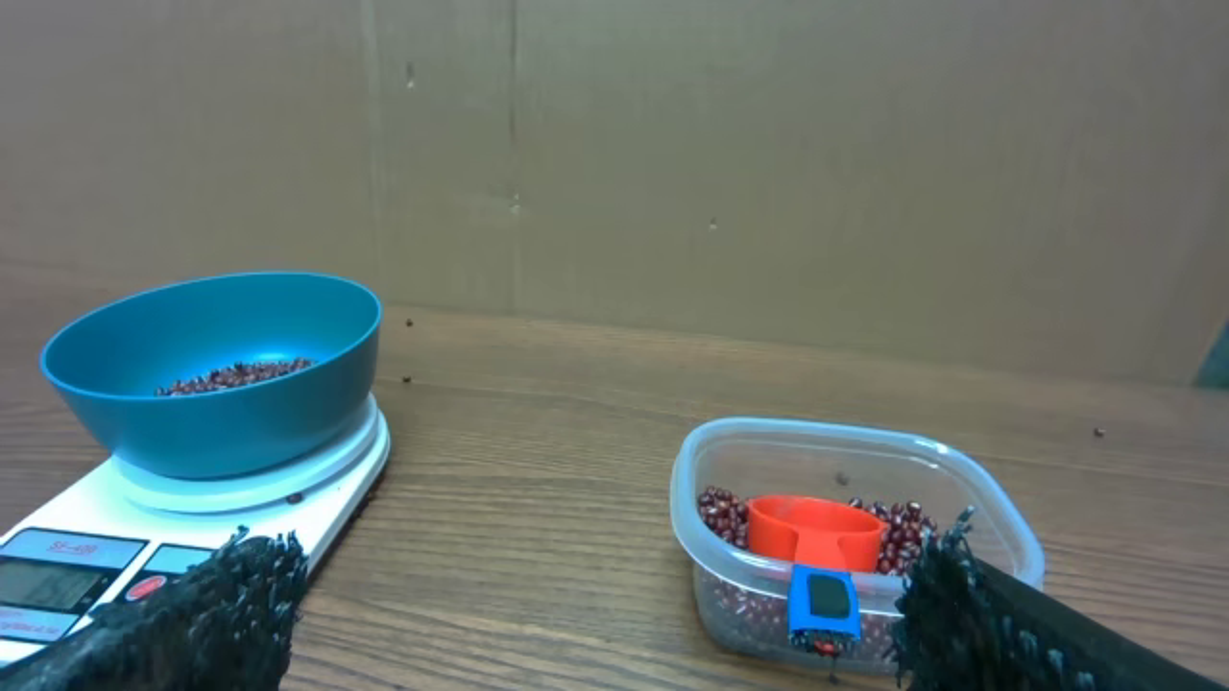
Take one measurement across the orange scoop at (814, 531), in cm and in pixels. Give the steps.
True span ≈ 5.8 cm
Opposite edges: (750, 520), (880, 544)
Span in pixels = √((880 - 750)² + (544 - 520)²) = 132 px
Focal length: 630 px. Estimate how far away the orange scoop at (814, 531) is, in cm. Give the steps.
Depth = focal length · true span / span in pixels = 630 · 5.8 / 132 = 27.7 cm
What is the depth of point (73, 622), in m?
0.27
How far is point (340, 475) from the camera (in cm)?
35.9
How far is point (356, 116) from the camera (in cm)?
58.4
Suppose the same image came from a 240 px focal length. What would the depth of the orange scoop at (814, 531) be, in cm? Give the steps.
Depth = focal length · true span / span in pixels = 240 · 5.8 / 132 = 10.5 cm
